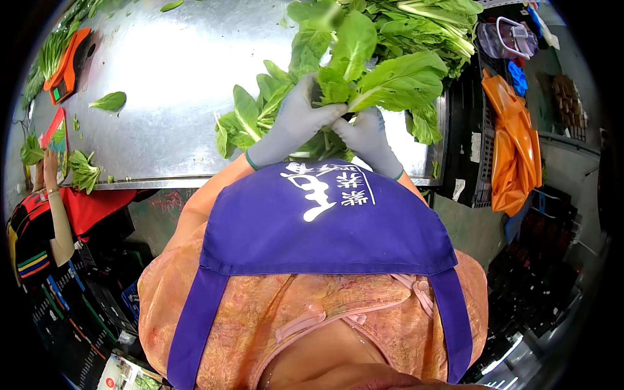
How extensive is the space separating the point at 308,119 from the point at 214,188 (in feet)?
0.610

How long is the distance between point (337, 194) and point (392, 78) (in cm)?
15.5

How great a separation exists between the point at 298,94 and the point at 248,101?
0.180 meters

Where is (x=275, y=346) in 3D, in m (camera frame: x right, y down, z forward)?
(-0.023, 0.104, 0.105)

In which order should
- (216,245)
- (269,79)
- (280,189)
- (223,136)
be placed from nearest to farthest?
(216,245), (280,189), (269,79), (223,136)

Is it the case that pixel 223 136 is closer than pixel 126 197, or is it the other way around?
pixel 223 136

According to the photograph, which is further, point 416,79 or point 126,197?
point 126,197

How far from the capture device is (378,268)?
0.152 m

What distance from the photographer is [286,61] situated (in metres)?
0.386

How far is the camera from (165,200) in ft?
4.097

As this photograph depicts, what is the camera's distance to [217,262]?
0.158 meters

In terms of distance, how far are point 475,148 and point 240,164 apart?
1.755ft

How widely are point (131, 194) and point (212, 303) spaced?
989 mm

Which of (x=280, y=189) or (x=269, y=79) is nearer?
(x=280, y=189)

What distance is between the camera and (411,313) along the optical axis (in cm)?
13.3

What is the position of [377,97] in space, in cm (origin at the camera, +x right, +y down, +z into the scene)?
(8.8, -12.3, 22.7)

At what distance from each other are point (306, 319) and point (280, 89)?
1.214 feet

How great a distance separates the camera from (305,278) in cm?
15.1

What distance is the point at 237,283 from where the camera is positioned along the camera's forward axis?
0.153 meters

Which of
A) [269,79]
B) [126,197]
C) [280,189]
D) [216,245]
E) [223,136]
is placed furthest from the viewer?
[126,197]

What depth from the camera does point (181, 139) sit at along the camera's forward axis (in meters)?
0.409

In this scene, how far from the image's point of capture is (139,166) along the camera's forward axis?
0.402 metres

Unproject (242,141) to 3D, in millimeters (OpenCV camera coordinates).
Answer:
(-146, -113, 411)
